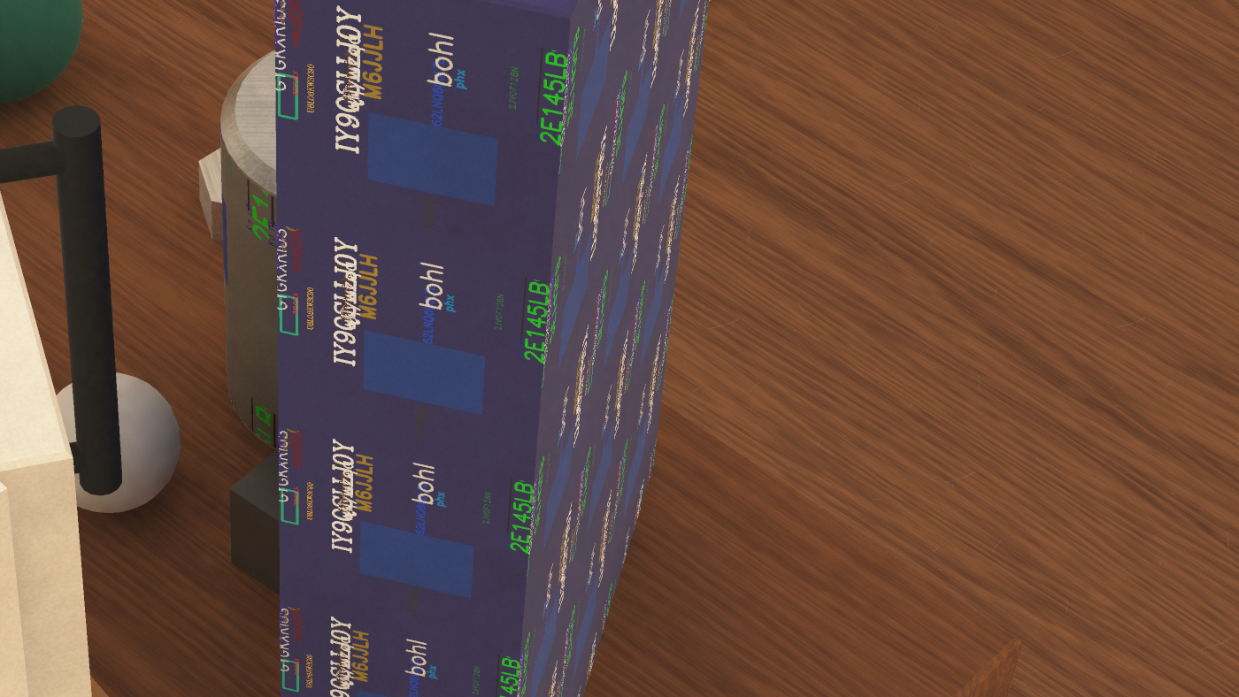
At what distance from the camera does the surface at (111,330) appear? No need to be exact.
Answer: 30 inches.
How far away does the surface at (911,177) sit from the point where this was shot? No need to be exact.
Answer: 89 inches.
If I'm looking through this camera, how far away is the surface at (273,478)? No need to be exact.
Answer: 34 inches.
does the camera sit more than 40 inches from the surface at (833,268)
Reply YES or NO.
Answer: YES.
